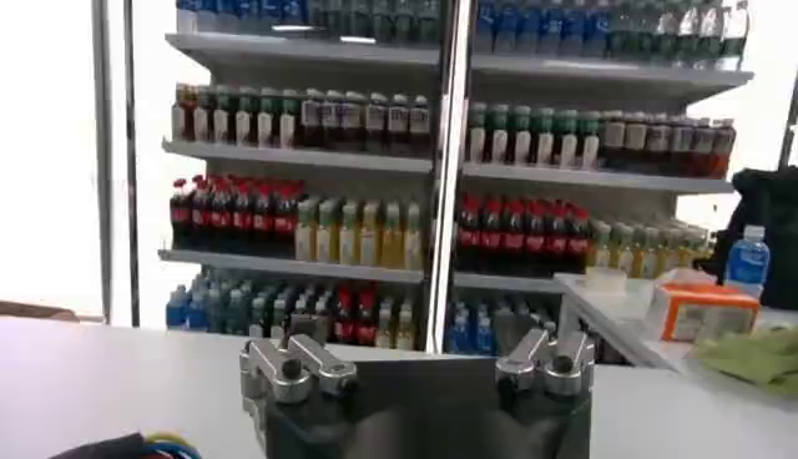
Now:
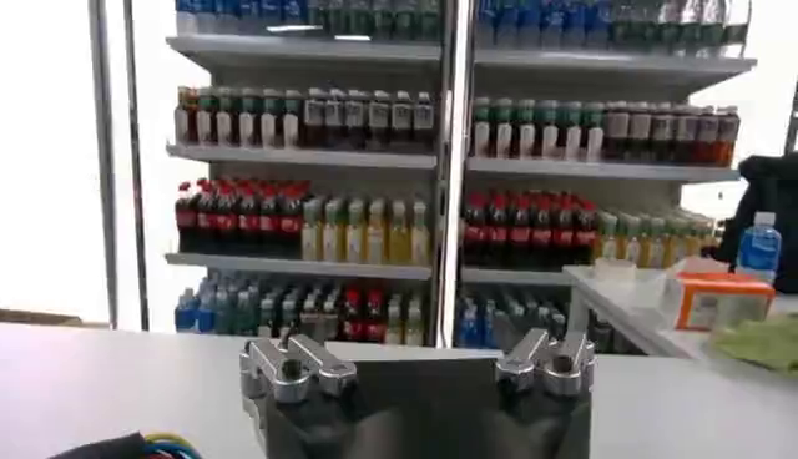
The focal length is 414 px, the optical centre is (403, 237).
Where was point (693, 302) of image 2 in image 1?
[679, 313]
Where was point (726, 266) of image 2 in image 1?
[713, 278]
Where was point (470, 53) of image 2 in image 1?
[468, 58]
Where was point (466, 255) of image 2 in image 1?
[459, 259]
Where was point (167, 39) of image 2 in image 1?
[167, 35]
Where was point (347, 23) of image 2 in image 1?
[347, 24]
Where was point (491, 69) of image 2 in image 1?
[489, 75]
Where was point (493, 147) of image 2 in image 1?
[488, 153]
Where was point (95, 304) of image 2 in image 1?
[88, 298]
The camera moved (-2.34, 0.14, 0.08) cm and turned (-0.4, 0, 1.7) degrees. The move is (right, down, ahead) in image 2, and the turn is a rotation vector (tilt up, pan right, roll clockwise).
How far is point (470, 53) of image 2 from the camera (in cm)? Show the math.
Same point in image 1: (468, 58)
Lens distortion: small
Without the rotation = (468, 58) rotated by (0.4, 0, -1.7) degrees = (463, 53)
Shift in x = 463 - 470 = -7 px, too small to triangulate
Depth ~ 116.0 cm
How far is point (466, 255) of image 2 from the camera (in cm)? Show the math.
Same point in image 1: (459, 259)
Lens distortion: small
Without the rotation = (459, 259) rotated by (0.4, 0, -1.7) degrees = (460, 254)
Shift in x = 460 - 466 = -6 px, too small to triangulate
Depth ~ 136.8 cm
